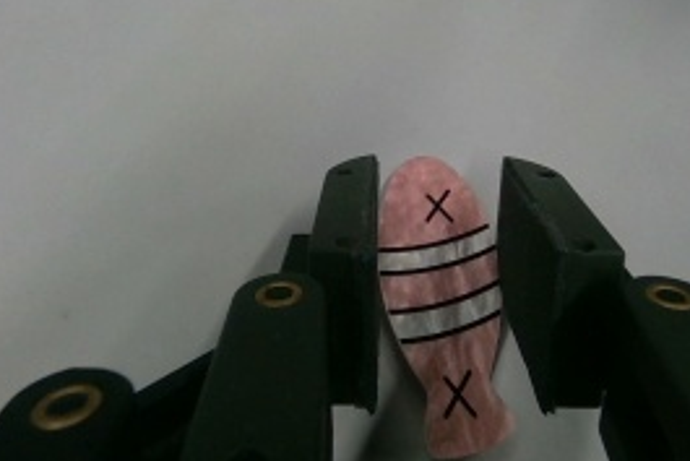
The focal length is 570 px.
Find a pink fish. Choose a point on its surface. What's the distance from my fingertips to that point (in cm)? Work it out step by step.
Where the fingertips would meet: pixel (439, 207), depth ≈ 11.4 cm
Pink fish: pixel (438, 264), depth ≈ 9.3 cm
Forward = object depth − fingertip depth = 9.3 − 11.4 = -2.1 cm
Right of the fingertips ≈ -0.2 cm
Down from the fingertips ≈ 0.8 cm
Straight-line distance = √(forward² + right² + down²) = √((-2.1)² + (-0.2)² + 0.8²) = 2.3 cm
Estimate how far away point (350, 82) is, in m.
0.137
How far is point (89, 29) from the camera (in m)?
0.139
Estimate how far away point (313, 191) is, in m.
0.122
